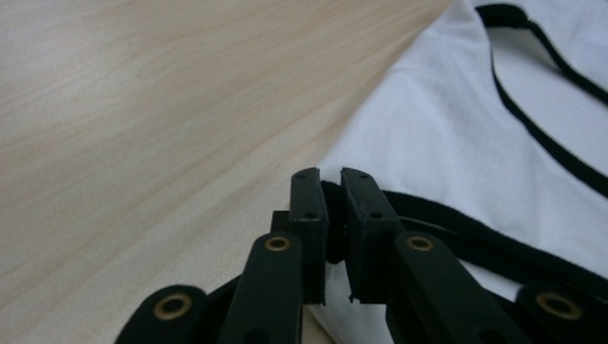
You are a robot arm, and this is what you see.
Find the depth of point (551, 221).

5.8 inches

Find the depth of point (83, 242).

4.7 inches

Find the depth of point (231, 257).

4.9 inches

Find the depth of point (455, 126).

6.9 inches

